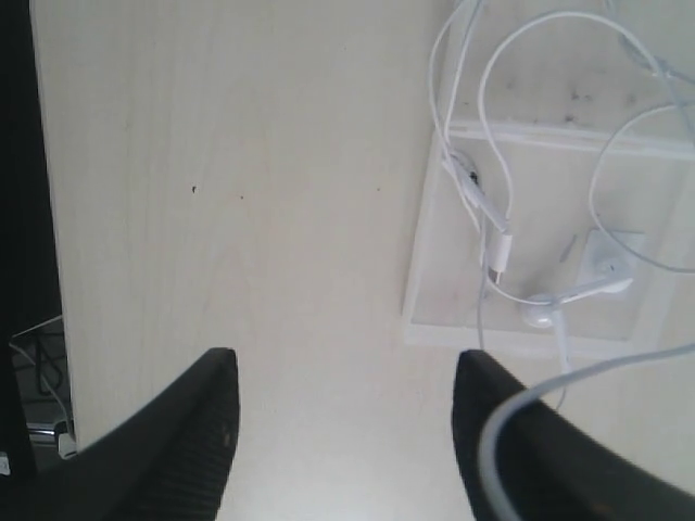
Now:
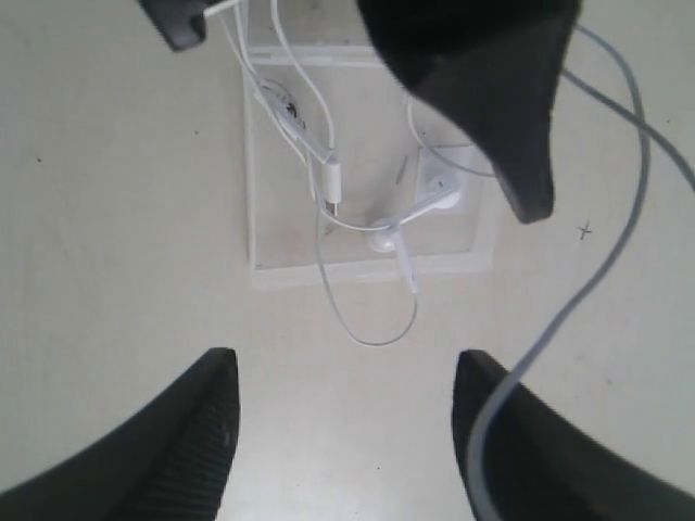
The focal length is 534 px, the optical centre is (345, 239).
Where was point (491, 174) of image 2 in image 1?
[666, 266]
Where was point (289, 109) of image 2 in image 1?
[472, 178]
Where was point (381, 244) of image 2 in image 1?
[536, 319]
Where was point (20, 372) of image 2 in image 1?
hidden
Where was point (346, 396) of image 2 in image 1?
hidden
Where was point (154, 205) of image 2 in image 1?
[331, 250]
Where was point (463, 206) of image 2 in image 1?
[626, 294]
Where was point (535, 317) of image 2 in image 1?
[686, 421]
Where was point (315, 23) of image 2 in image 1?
[512, 102]
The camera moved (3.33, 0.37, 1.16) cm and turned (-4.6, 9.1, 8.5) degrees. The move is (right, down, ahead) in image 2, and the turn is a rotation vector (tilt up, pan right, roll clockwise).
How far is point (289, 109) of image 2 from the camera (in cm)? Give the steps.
In image 1: (472, 178)
Lens distortion: small
With the camera's turn undone = (472, 178) rotated by (4.6, -9.1, -8.5) degrees = (373, 124)
Shift in x = 373 - 289 = 84 px
Pixels from centre = 373 - 345 = 28 px
Depth = (focal length · move right - pixels from centre · move ahead) / shift = (534 · 3.33 - 28 · 1.16) / 84 = (1778.22 - 32.48) / 84 = 1745.74 / 84 = 20.8 cm
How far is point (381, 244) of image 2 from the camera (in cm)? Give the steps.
In image 1: (536, 319)
Lens distortion: small
With the camera's turn undone = (536, 319) rotated by (4.6, -9.1, -8.5) degrees = (450, 252)
Shift in x = 450 - 381 = 69 px
Pixels from centre = 450 - 345 = 105 px
Depth = (focal length · move right - pixels from centre · move ahead) / shift = (534 · 3.33 - 105 · 1.16) / 69 = (1778.22 - 121.8) / 69 = 1656.42 / 69 = 24.0 cm
